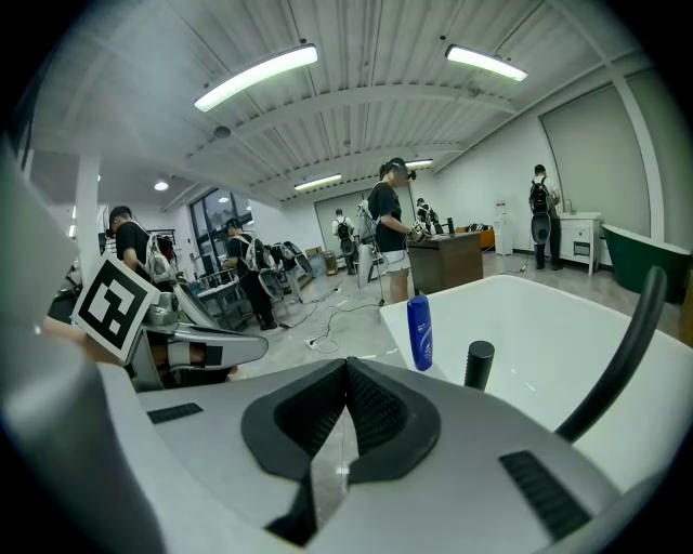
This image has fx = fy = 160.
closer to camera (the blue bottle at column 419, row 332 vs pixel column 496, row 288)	the blue bottle at column 419, row 332
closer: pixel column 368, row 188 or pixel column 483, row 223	pixel column 483, row 223
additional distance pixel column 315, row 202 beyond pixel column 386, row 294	6.4 ft
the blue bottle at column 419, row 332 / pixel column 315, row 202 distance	15.6 ft
